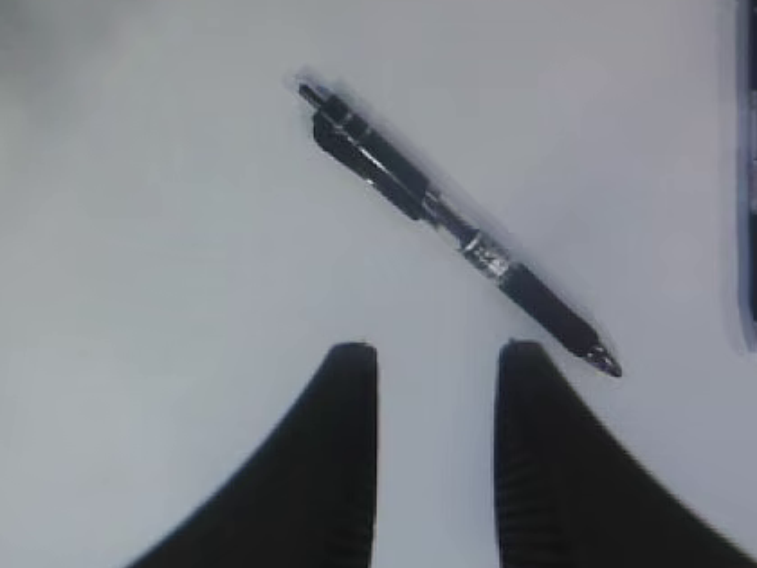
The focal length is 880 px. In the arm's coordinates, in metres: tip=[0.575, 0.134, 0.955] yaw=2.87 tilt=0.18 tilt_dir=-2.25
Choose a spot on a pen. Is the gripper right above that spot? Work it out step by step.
Pen: pixel (343, 132)
Going straight down, the gripper lands at: (394, 167)
Gap right in the image ≈ -0.016 m
Gap up in the image ≈ 0.011 m
Image right, in the arm's axes = (cos(yaw), sin(yaw)) = (cos(2.87), sin(2.87)) = (-0.963, 0.268)
Image up, in the arm's axes = (-sin(yaw), cos(yaw)) = (-0.268, -0.963)
Move = gap right × image right + gap up × image up = -0.016 × (-0.963, 0.268) + 0.011 × (-0.268, -0.963) = (0.012, -0.015) m
Target = tip + move = (0.575, 0.134) + (0.012, -0.015) = (0.587, 0.119) m
Length of the move = √(0.012² + (-0.015)²) = 0.019 m
Lined up (within 0.02 m)? 0.019 < 0.02, so yes
